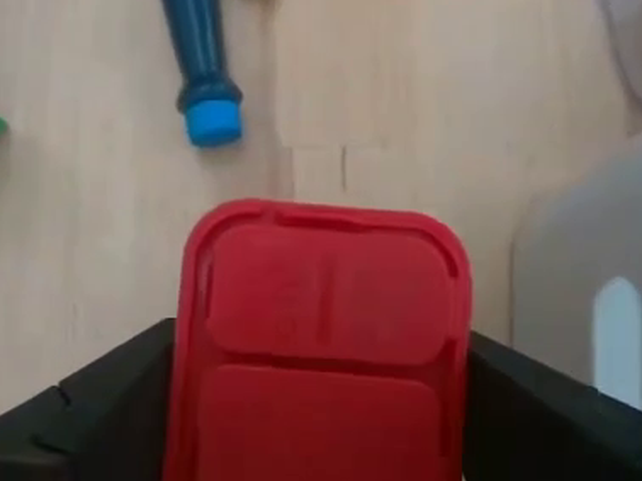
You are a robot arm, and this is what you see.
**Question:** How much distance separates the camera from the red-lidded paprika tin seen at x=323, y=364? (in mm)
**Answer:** About 88 millimetres.

